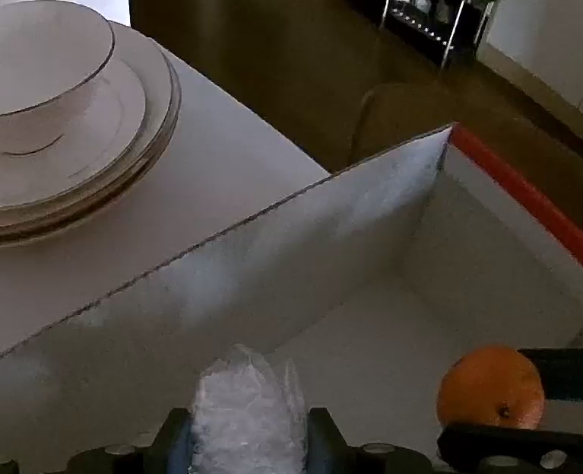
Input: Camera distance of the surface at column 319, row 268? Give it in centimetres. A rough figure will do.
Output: 25 centimetres
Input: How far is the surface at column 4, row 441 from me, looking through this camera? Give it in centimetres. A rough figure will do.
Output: 17 centimetres
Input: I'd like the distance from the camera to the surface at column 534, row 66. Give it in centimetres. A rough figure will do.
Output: 173 centimetres
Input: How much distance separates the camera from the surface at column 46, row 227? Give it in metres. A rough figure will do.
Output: 0.27 metres
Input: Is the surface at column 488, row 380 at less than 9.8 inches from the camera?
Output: yes
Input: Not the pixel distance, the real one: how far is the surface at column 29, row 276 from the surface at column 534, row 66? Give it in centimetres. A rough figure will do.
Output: 184 centimetres
